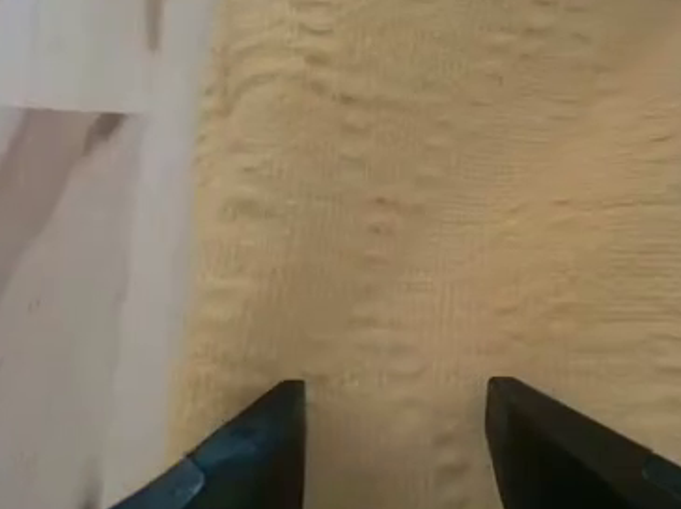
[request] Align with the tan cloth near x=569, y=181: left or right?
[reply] right
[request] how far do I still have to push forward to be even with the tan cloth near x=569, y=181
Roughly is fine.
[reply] 4 cm
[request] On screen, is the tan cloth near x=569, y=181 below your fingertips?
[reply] no
